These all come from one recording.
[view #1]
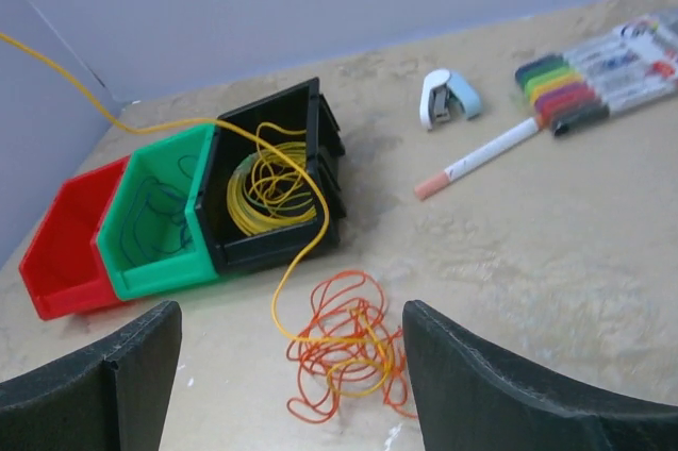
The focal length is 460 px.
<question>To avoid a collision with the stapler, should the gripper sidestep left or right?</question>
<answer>left</answer>
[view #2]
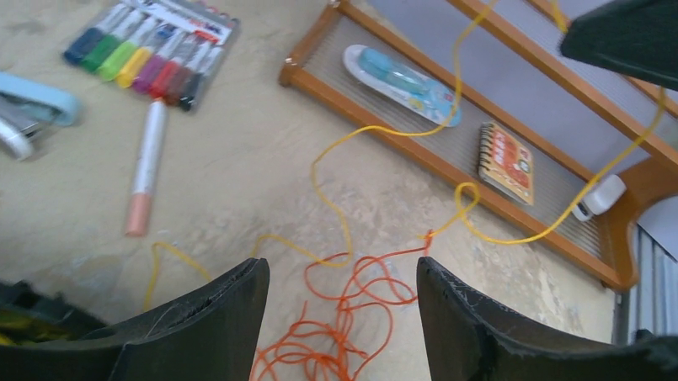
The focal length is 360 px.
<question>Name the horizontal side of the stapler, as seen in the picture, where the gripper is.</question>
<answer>right</answer>
